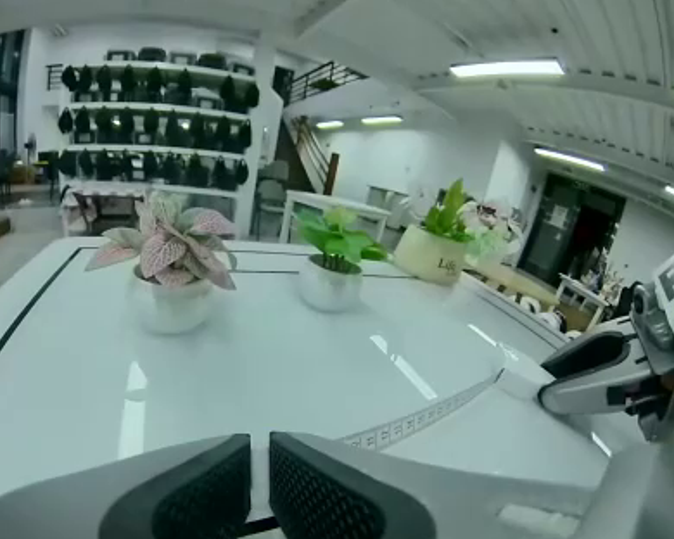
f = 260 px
<question>Hey, which is nearer the camera, the spot at column 441, row 159 or the tape @ column 436, row 410?</question>
<answer>the tape @ column 436, row 410</answer>
<question>Which is at a greater distance from the camera, the spot at column 412, row 107 or the spot at column 168, row 401?</question>
<answer>the spot at column 412, row 107</answer>
<question>depth of the spot at column 30, row 265
Report lengths in cm.</question>
<answer>approximately 16.1 centimetres</answer>
